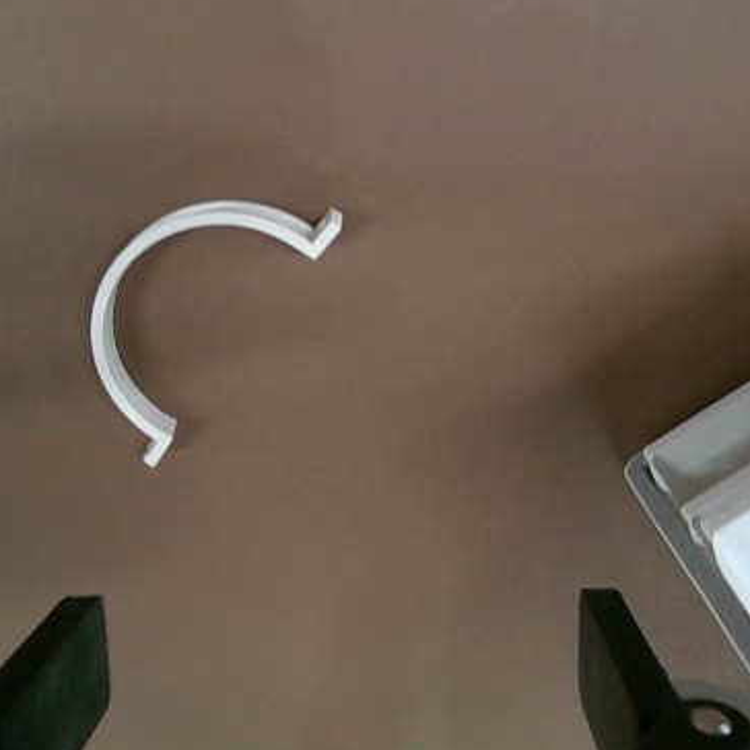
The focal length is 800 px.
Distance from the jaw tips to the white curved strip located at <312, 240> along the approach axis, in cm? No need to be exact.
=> approximately 31 cm
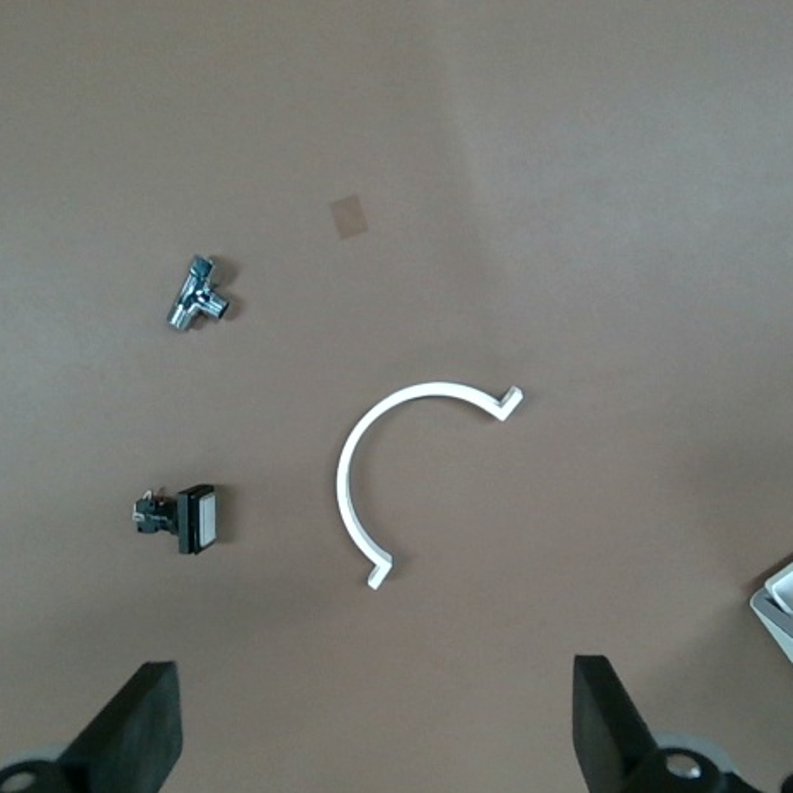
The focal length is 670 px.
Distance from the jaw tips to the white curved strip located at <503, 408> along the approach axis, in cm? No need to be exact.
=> approximately 36 cm
